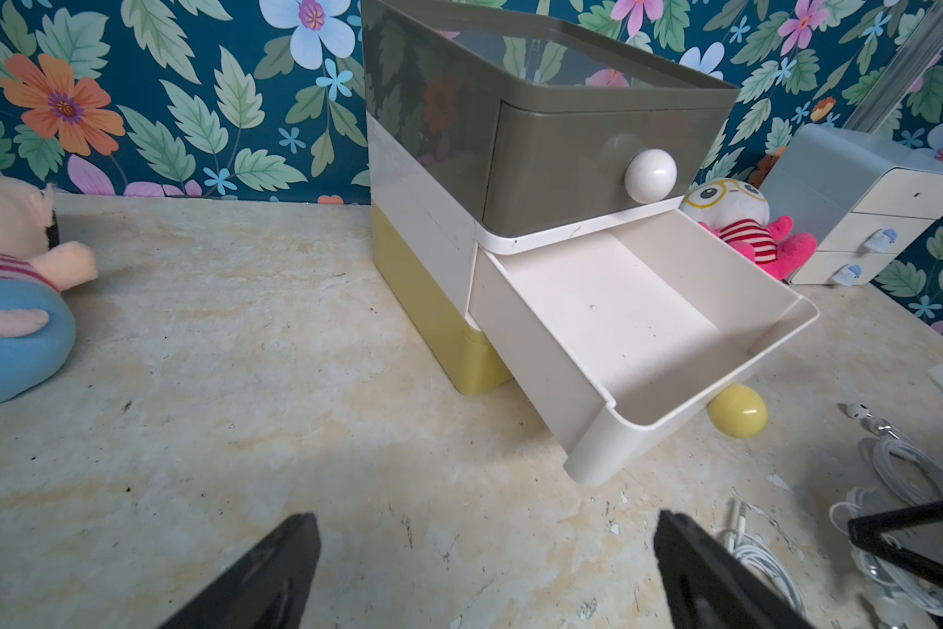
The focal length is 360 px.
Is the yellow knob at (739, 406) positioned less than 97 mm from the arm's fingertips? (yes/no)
No
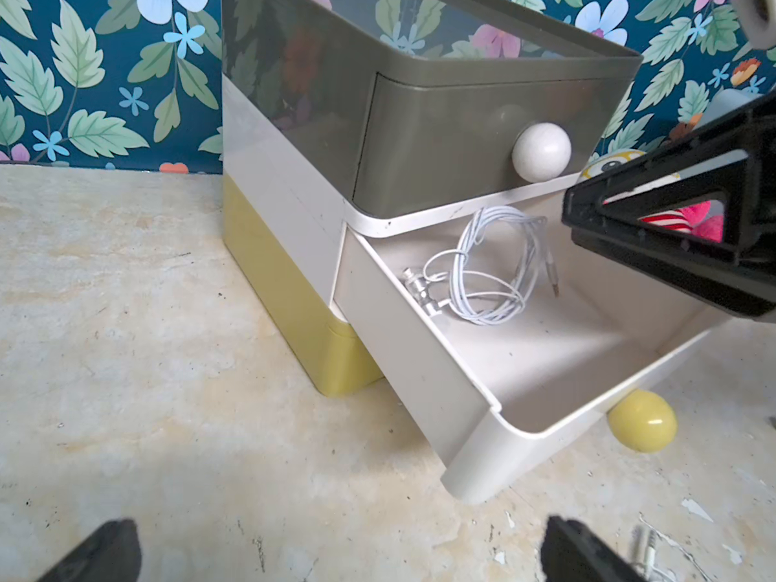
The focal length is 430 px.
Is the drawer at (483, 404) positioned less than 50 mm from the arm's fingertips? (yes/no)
No
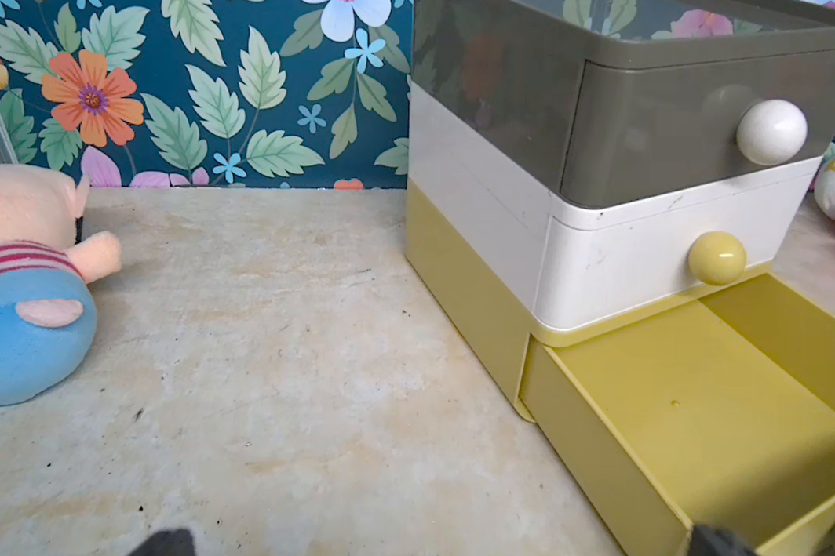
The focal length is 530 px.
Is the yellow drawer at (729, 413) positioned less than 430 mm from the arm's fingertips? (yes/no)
Yes
